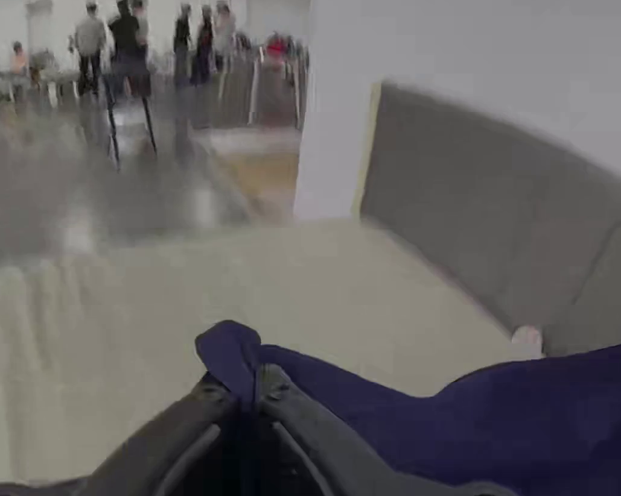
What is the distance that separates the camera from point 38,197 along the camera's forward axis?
175.2 centimetres

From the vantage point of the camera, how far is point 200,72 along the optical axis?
17.682 feet

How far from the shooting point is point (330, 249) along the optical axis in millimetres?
839

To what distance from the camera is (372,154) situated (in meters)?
0.907

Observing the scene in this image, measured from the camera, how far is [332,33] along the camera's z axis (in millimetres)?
1035

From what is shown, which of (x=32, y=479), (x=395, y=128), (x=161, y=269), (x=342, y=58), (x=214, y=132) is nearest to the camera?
(x=32, y=479)

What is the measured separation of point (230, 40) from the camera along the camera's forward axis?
17.439 feet

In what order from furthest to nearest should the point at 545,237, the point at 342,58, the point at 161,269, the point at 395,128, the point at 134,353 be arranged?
the point at 342,58 → the point at 395,128 → the point at 161,269 → the point at 545,237 → the point at 134,353

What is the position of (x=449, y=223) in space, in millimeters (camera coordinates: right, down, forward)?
(317, -52, 747)

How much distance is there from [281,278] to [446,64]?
63.3 cm

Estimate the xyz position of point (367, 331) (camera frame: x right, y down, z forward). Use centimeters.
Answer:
(10.8, 15.4, 62.5)

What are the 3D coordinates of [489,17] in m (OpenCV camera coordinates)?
(0.415, -0.480, 0.579)

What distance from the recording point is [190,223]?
5.909 feet

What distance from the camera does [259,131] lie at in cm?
359.4

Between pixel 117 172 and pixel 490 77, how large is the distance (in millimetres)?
2479

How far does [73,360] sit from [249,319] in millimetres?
307

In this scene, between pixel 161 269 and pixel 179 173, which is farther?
pixel 179 173

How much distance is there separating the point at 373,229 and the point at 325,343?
0.463 m

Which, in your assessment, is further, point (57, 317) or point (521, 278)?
point (521, 278)

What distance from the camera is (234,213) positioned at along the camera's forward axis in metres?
1.957

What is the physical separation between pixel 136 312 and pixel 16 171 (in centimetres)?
263.1

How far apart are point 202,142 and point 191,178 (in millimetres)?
932

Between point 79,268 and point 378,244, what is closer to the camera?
point 79,268
